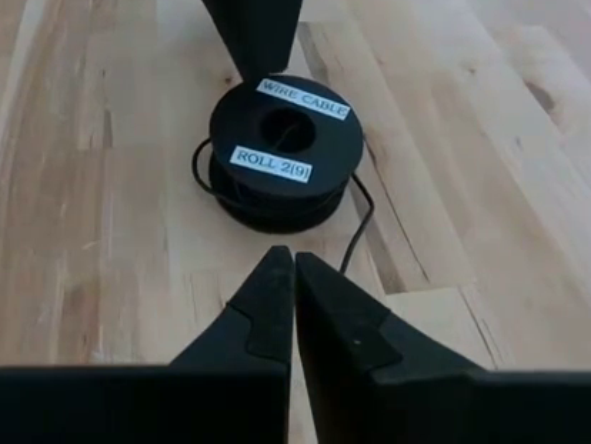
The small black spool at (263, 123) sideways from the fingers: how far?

Left 0.2 in

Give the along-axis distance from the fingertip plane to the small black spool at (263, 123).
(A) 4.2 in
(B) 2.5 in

(A) 4.2 in

